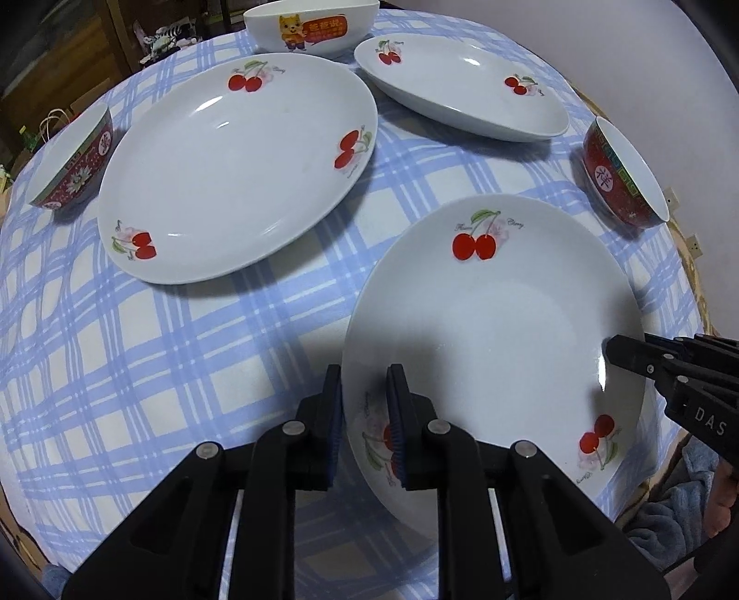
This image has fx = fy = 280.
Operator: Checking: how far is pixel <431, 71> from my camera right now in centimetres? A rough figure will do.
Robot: 20cm
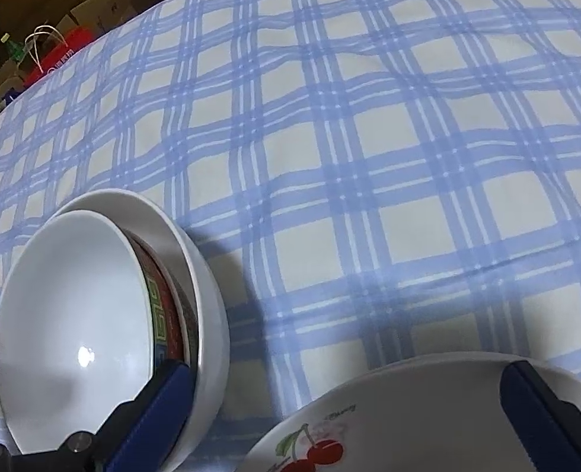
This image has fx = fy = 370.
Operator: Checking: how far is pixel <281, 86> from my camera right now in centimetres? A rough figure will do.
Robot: 21cm
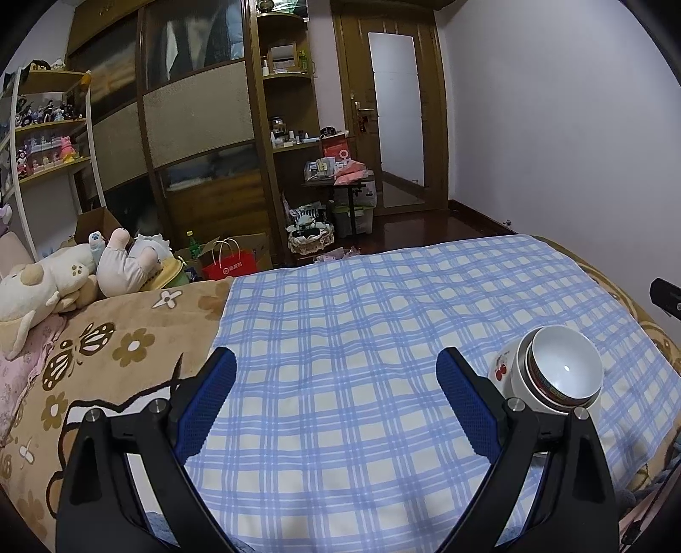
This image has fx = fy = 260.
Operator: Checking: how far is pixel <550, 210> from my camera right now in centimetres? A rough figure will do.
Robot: 116cm
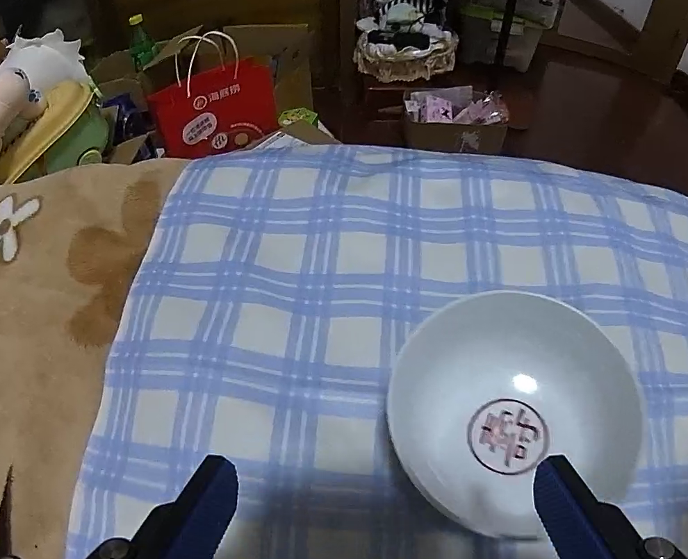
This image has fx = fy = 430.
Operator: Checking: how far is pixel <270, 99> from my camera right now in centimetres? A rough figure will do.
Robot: 80cm
